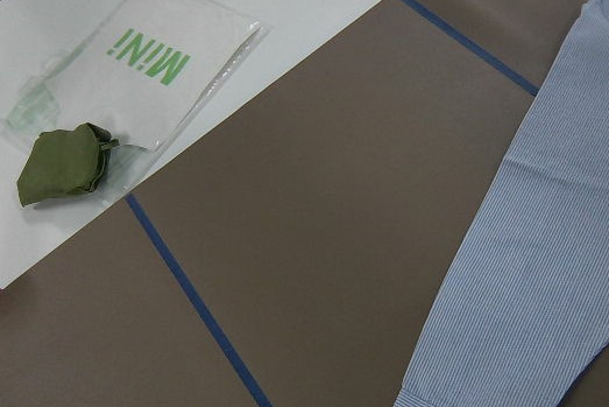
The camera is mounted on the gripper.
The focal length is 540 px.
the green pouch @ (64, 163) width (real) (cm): 13
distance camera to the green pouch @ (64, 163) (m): 0.74
